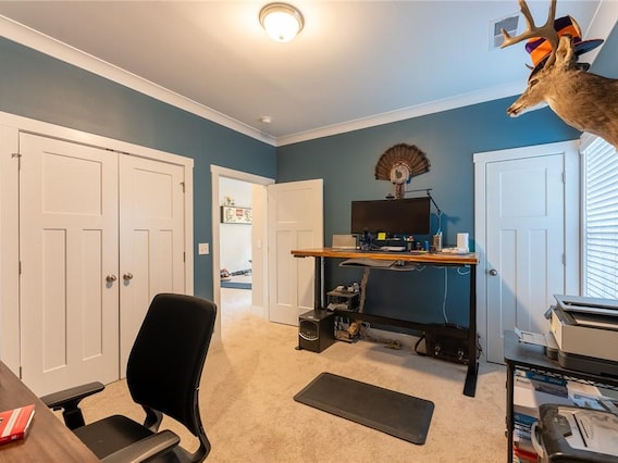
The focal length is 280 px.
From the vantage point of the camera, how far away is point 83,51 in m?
2.35

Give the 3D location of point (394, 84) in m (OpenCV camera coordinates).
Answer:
(0.84, -1.44, 2.75)

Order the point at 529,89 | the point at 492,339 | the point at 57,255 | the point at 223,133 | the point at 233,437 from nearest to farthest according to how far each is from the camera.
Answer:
the point at 529,89, the point at 233,437, the point at 57,255, the point at 492,339, the point at 223,133

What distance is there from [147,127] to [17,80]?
0.89 m

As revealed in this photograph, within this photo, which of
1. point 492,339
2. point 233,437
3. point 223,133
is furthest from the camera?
point 223,133

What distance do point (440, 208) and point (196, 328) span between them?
287 cm

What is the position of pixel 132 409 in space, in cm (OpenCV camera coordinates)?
(-133, 135, 223)

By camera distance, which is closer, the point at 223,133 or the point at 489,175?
the point at 489,175

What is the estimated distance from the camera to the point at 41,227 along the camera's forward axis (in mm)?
2243

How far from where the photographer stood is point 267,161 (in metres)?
4.30

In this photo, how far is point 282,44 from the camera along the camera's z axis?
216 centimetres

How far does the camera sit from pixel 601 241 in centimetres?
206

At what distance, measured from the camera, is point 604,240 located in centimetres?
199

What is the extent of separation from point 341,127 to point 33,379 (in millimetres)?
3877

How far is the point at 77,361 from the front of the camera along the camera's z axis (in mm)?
2433

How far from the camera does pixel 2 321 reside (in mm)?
2075

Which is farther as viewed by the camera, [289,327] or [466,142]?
[289,327]

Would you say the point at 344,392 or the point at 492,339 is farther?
the point at 492,339

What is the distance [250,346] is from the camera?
3.39 m

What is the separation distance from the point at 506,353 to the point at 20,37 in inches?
144

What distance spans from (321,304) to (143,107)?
2.94 m

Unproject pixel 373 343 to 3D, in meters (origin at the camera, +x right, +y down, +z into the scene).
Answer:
(0.78, 1.35, 3.37)

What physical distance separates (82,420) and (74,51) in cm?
263
